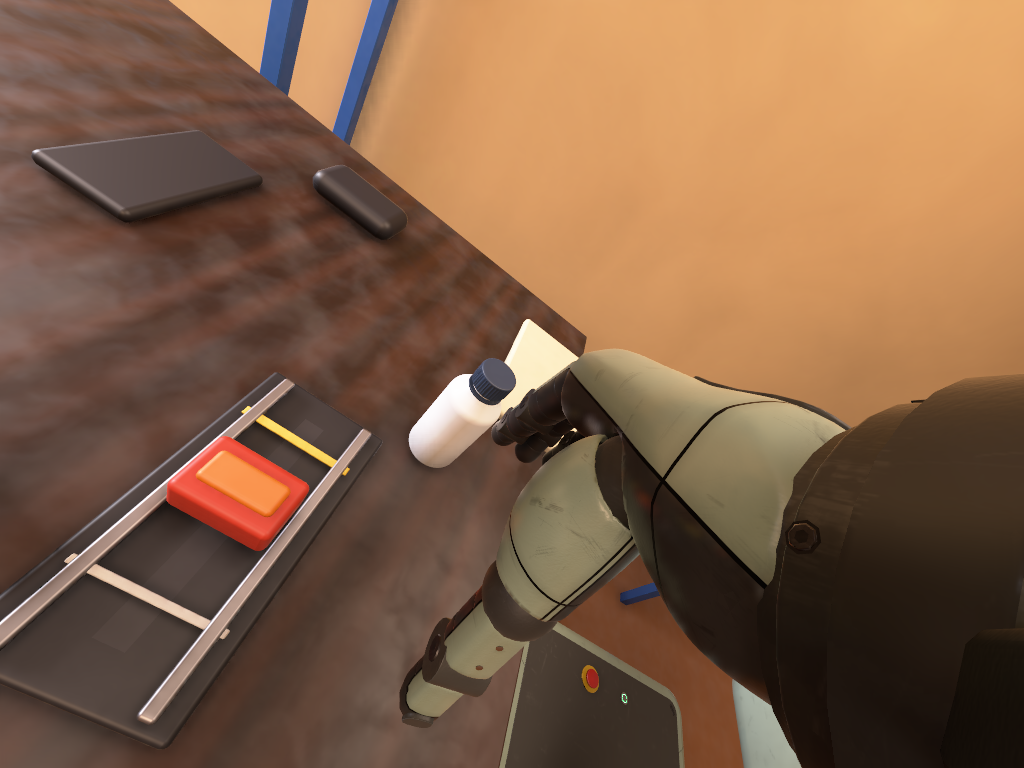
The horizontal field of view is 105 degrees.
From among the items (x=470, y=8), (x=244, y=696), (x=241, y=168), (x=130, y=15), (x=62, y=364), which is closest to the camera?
(x=244, y=696)

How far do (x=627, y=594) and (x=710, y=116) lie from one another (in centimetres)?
135.2

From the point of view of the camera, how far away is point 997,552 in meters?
0.031

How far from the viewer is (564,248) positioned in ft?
3.043

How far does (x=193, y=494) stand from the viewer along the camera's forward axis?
185 millimetres

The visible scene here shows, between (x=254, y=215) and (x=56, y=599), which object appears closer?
(x=56, y=599)

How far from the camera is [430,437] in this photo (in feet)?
0.979

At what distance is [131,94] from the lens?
1.199 ft

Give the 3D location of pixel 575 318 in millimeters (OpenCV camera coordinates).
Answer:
(165, -170, 1028)

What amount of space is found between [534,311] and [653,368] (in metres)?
0.475

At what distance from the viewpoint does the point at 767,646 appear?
0.164 feet

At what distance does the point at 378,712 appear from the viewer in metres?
0.216

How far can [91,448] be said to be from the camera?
210 mm

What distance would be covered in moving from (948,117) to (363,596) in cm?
106.2

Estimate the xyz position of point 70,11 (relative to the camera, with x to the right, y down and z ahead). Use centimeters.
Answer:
(-42.5, -35.8, 38.1)

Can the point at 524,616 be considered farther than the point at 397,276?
No

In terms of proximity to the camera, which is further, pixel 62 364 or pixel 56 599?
pixel 62 364

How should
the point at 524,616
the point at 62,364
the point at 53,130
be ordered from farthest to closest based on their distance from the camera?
the point at 53,130 > the point at 62,364 > the point at 524,616

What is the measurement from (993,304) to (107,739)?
131.5 centimetres

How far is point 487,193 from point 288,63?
16.44 inches

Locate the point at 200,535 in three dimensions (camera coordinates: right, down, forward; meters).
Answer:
(-0.161, 0.078, 0.204)

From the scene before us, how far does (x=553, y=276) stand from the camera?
975 mm

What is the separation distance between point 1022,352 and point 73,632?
141.3cm
